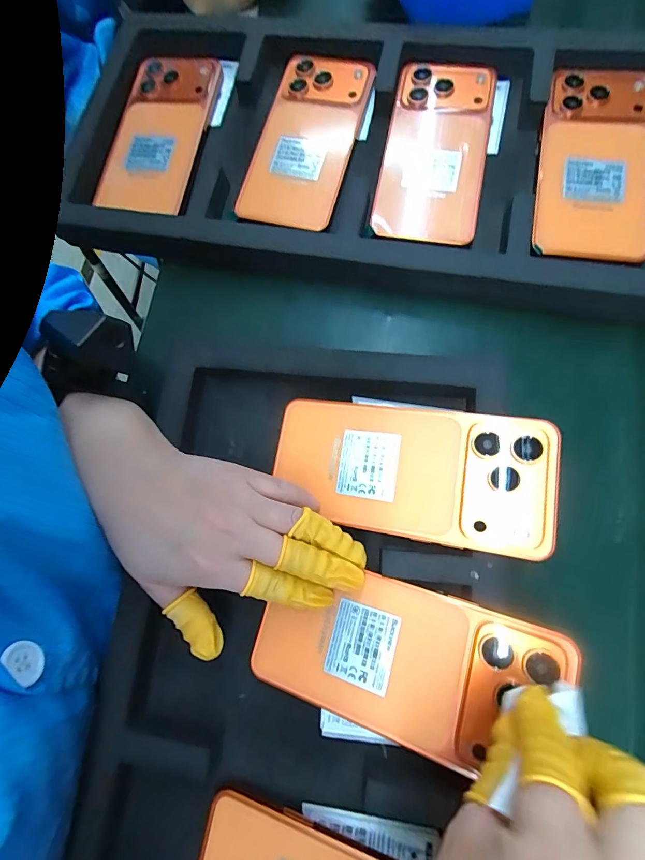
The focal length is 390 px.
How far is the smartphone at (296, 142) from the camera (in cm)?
30.9
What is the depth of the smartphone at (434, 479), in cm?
23.5
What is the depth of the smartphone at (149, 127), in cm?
33.1
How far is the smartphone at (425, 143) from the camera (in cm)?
30.1
